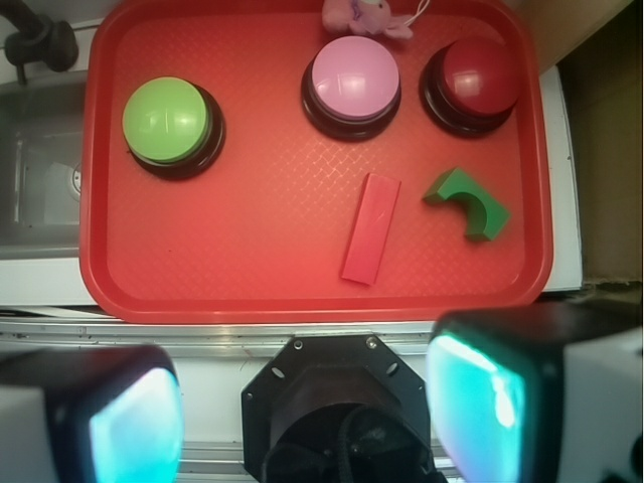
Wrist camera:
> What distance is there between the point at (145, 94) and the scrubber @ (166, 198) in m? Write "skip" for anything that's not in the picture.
skip
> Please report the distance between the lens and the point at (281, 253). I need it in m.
0.285
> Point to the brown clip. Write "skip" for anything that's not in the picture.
skip
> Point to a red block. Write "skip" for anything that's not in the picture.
(371, 228)
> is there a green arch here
Yes
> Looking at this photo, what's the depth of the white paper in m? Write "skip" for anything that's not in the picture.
skip
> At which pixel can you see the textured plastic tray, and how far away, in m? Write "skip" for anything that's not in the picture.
(251, 271), 0.284 metres
